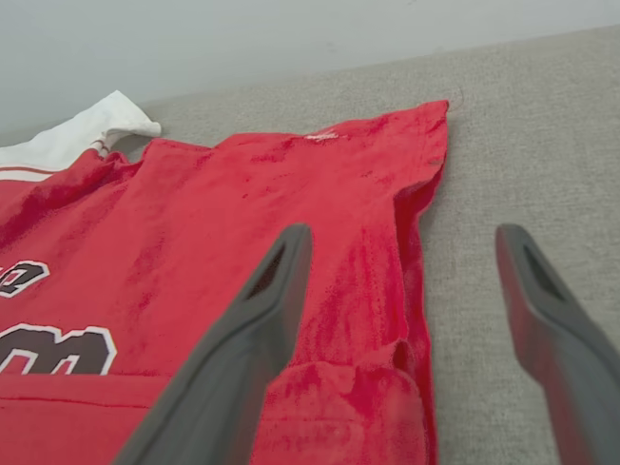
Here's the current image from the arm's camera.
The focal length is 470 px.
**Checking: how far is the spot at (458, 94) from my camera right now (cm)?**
Roughly 29.2 centimetres.

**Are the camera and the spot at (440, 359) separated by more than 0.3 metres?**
no

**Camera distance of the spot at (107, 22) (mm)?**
About 617 millimetres from the camera.

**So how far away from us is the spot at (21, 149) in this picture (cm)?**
Looks like 43.1 centimetres.

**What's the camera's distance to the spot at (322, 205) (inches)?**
It's about 9.6 inches away.

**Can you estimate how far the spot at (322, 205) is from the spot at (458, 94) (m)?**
Close to 0.129 metres.

